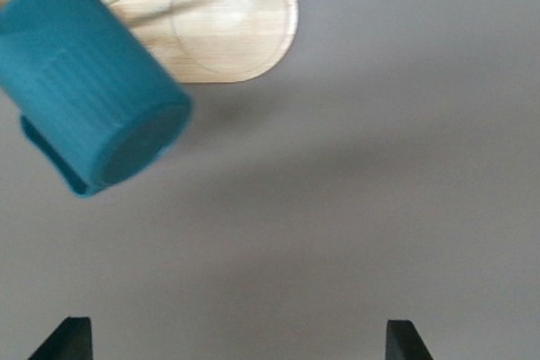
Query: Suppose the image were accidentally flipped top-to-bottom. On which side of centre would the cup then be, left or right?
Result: left
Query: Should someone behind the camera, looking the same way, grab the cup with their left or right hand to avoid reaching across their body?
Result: left
